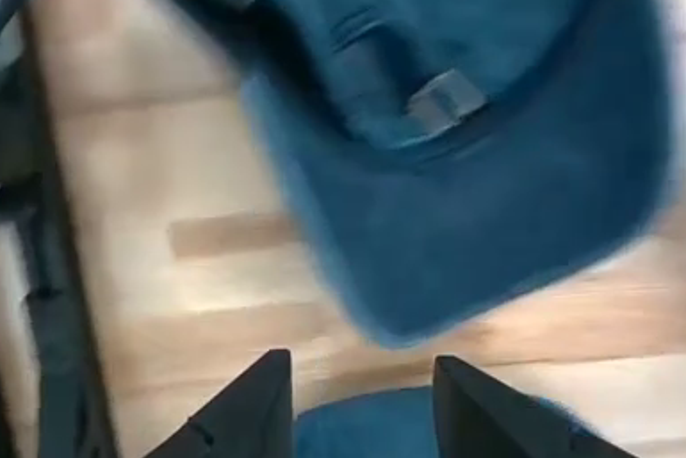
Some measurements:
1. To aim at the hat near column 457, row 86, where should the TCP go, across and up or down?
right by 1.9 inches and up by 1.9 inches
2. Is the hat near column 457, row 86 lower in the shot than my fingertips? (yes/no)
no
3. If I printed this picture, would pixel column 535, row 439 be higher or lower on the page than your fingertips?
lower
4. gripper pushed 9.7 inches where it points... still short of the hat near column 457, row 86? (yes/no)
no
